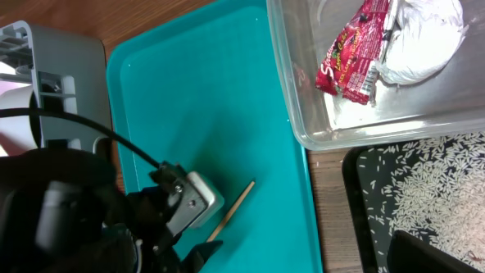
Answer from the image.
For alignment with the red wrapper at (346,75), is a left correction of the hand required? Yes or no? No.
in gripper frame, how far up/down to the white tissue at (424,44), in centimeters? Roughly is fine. Move the gripper 6 centimeters up.
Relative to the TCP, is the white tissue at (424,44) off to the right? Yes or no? Yes.
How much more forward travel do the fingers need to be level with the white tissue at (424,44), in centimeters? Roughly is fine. Around 17 centimeters to go.
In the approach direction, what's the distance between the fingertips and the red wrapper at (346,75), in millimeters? Roughly 206 millimeters ahead of the tips.
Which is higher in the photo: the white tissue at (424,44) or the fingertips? The white tissue at (424,44) is higher in the photo.
